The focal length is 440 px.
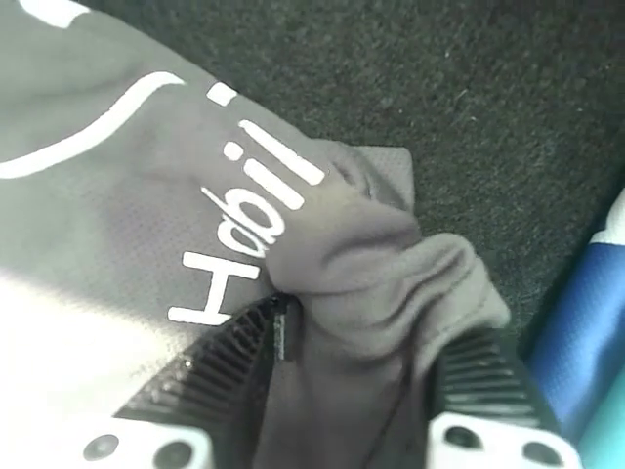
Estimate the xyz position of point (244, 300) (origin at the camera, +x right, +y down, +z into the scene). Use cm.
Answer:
(-2.1, 2.4, 14.8)

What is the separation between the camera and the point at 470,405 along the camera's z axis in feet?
0.29

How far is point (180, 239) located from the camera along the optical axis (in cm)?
14.5

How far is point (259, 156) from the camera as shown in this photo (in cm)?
13.4

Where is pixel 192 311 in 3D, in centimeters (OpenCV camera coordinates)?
(-3.8, 2.7, 14.6)

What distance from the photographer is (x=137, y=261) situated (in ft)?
0.47

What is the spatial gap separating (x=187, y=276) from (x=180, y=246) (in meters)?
0.01

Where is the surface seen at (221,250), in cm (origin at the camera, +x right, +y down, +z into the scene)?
(-2.9, 0.7, 14.6)

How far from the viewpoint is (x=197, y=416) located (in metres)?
0.09

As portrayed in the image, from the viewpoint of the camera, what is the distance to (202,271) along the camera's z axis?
14.7 cm

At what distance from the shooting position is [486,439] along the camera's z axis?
7.7 centimetres

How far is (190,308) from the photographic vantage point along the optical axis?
146 millimetres

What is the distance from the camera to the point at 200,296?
147mm
